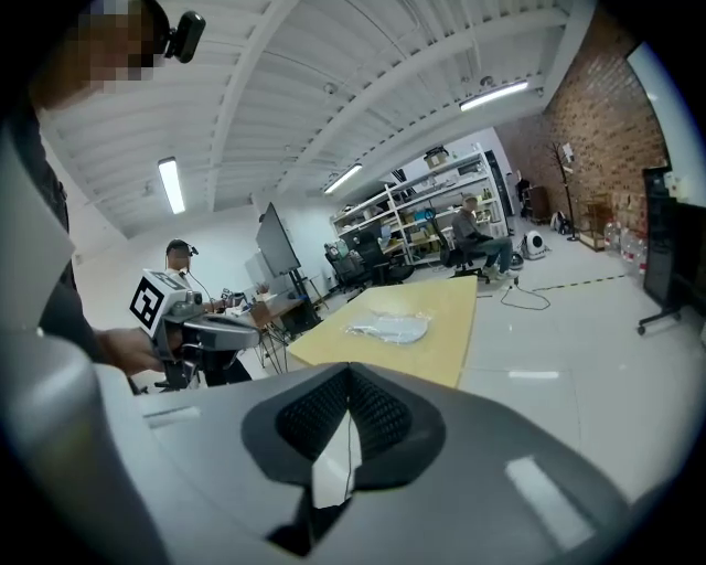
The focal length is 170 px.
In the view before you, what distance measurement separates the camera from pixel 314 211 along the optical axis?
4099mm

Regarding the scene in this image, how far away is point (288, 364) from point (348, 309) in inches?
58.23

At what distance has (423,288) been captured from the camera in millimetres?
717

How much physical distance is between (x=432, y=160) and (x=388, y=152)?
1.208 meters

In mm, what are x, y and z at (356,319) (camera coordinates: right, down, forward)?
(21, 169, 670)

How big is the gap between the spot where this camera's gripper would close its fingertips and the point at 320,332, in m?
0.603

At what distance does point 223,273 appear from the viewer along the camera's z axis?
2.527 meters

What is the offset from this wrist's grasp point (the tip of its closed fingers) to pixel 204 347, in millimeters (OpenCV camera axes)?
(-188, 38, 61)

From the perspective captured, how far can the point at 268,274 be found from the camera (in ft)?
8.417

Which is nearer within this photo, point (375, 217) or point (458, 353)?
point (458, 353)

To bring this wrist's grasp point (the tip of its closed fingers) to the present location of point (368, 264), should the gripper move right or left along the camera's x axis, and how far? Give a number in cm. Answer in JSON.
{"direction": "right", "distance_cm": 24.7}

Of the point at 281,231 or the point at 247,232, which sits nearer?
the point at 281,231

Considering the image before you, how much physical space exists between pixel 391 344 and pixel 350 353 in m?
0.122

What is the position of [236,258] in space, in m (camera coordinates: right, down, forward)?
(-2.146, -0.368, 2.725)

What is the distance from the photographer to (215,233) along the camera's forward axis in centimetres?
250.1

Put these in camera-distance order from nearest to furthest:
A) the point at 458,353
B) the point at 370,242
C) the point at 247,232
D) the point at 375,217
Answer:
the point at 458,353
the point at 370,242
the point at 247,232
the point at 375,217

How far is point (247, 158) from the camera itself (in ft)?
6.472

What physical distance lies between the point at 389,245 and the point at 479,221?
1.616 metres

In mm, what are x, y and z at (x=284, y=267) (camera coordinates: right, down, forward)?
(-810, -131, 1900)

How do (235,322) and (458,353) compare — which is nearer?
(235,322)

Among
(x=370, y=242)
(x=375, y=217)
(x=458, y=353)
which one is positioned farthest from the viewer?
(x=375, y=217)

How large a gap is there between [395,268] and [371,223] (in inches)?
70.95

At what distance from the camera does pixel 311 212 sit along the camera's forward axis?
4.012 m

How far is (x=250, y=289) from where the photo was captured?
206.6 centimetres

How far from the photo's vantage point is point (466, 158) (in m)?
2.120

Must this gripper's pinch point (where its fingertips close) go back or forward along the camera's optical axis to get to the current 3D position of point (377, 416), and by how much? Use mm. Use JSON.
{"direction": "back", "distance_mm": 37}

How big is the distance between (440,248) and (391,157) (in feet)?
8.782
